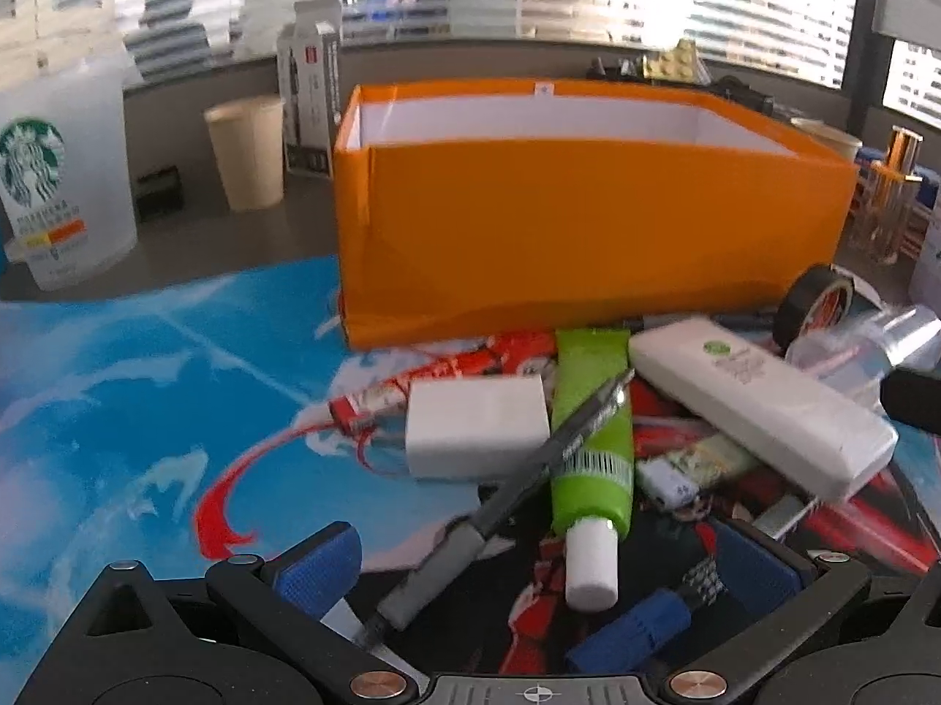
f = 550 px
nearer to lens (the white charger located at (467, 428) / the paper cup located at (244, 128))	the white charger
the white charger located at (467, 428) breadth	2.0 inches
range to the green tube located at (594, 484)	7.1 inches
